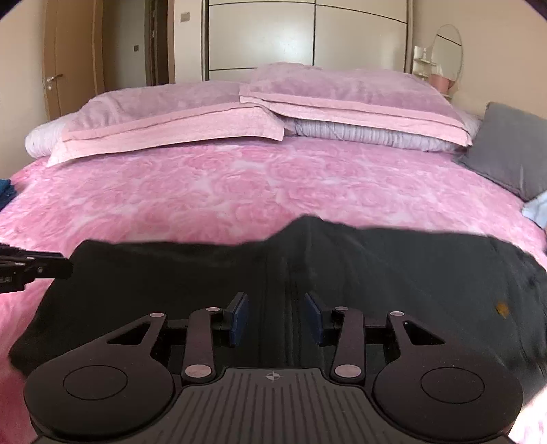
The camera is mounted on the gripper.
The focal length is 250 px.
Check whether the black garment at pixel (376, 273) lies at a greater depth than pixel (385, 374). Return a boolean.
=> True
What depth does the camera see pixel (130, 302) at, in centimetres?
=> 19.1 centimetres.
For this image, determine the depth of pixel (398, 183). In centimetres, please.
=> 50.8 centimetres.
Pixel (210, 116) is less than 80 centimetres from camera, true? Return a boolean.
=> True
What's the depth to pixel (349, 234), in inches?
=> 10.1 inches.
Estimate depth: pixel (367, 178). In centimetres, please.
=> 51.8 centimetres.
